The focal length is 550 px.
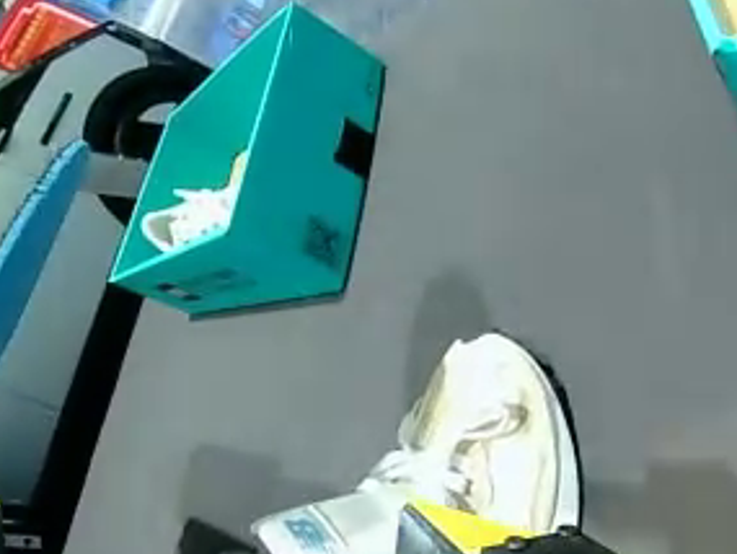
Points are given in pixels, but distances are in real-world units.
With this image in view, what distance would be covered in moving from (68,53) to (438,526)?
10.268 ft

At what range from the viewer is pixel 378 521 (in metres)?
0.24

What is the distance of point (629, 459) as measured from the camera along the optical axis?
280mm

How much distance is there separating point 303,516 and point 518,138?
13.51 inches

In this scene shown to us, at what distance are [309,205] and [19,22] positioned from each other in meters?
6.88

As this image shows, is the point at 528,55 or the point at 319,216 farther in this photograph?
the point at 319,216

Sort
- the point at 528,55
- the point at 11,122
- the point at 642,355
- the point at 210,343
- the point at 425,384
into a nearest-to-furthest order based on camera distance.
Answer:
the point at 642,355, the point at 425,384, the point at 528,55, the point at 210,343, the point at 11,122

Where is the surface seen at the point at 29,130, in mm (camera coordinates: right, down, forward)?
(-1641, -781, 2298)

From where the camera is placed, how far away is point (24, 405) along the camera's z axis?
2.11 m

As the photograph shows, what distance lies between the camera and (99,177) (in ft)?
2.76

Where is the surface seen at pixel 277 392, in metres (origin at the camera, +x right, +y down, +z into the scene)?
(-0.093, 0.121, 0.562)

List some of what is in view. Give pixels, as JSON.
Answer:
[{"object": "shoe", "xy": [448, 498]}]

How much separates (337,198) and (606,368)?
0.33 meters

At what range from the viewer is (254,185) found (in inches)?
19.16

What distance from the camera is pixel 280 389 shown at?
0.56 m

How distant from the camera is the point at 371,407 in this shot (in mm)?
453

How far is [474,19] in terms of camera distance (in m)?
0.55

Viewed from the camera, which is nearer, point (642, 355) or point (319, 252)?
point (642, 355)
